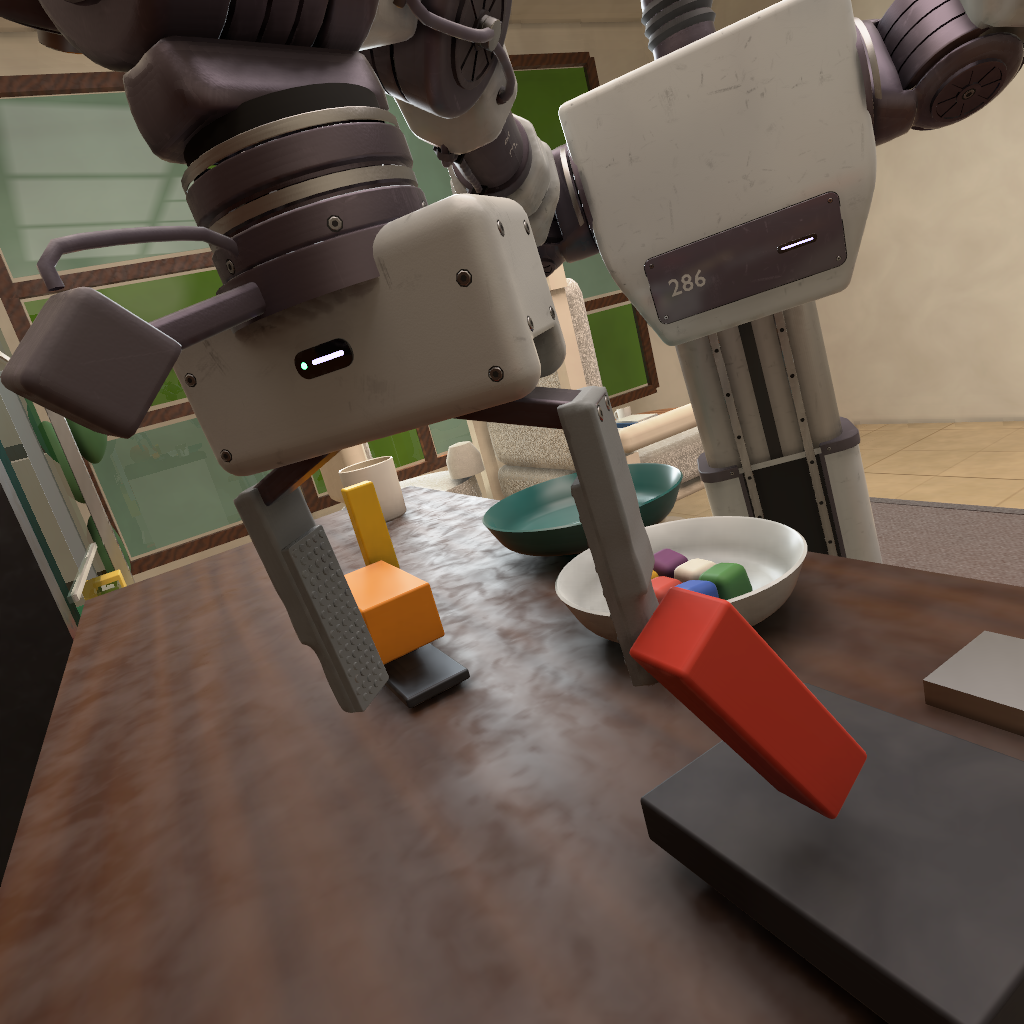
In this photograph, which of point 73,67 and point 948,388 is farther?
point 948,388

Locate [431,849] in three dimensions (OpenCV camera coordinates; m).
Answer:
(-0.040, 0.167, 0.329)

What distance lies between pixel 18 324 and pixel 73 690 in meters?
2.806

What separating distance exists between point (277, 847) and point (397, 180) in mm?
341

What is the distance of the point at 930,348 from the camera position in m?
4.111

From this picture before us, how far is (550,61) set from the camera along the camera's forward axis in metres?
3.876

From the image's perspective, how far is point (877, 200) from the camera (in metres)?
4.078

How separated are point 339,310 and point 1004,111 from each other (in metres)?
4.600

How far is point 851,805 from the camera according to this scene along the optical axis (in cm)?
24.7

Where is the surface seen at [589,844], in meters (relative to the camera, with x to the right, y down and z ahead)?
(0.036, 0.153, 0.306)

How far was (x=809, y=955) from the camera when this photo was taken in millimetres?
215

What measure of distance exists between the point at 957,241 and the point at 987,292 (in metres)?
0.338

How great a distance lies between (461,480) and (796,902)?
9.286 feet

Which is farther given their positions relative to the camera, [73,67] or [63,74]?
[73,67]

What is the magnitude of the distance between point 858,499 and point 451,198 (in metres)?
0.878

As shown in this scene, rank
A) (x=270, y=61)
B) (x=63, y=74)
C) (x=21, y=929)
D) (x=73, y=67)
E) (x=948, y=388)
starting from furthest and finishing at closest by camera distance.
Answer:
1. (x=948, y=388)
2. (x=73, y=67)
3. (x=63, y=74)
4. (x=21, y=929)
5. (x=270, y=61)

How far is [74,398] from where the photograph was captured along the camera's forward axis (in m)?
0.130

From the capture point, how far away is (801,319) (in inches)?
32.61

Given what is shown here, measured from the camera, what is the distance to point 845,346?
4572 mm

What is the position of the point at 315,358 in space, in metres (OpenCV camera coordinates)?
(-0.054, -0.043, 0.184)

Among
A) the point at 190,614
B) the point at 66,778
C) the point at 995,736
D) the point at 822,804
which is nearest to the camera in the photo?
the point at 822,804

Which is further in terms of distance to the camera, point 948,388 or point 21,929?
point 948,388

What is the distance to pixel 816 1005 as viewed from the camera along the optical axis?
8.48 inches
